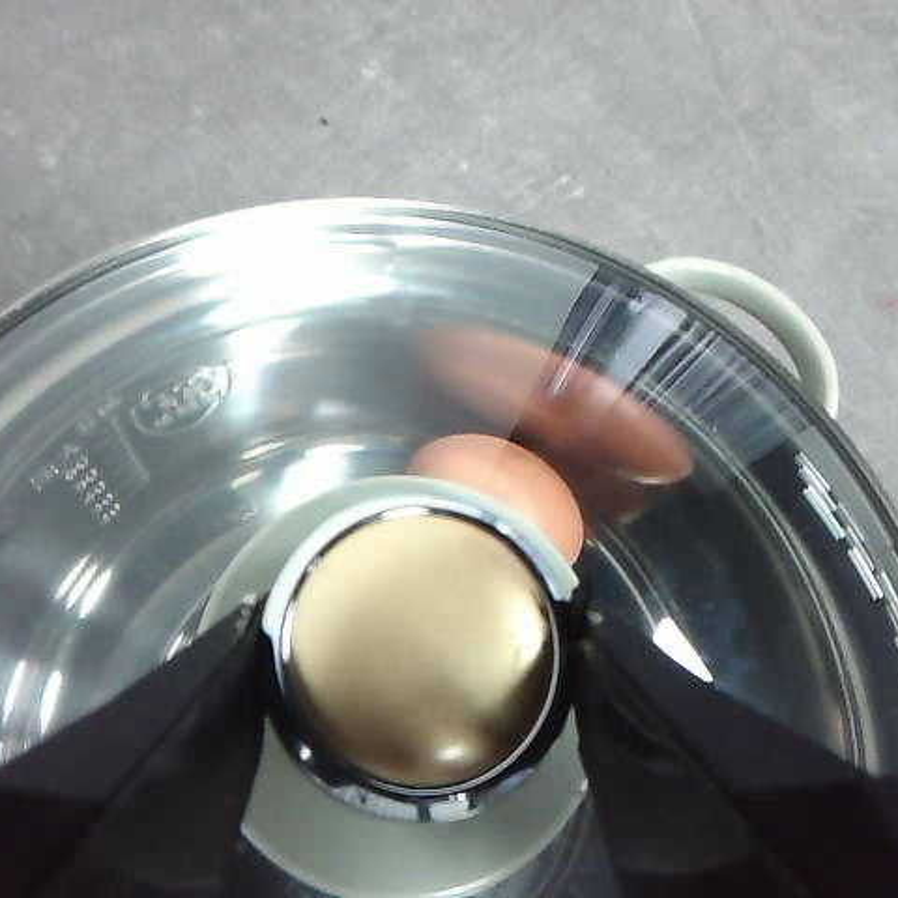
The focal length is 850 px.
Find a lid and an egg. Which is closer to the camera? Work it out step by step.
Lid: at (32, 537), depth ≈ 19.6 cm
Egg: at (492, 466), depth ≈ 23.2 cm
Compare the depths: 19.6 < 23.2
Closer: lid
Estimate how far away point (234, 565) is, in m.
0.142
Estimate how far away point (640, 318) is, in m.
0.224
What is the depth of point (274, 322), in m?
0.217
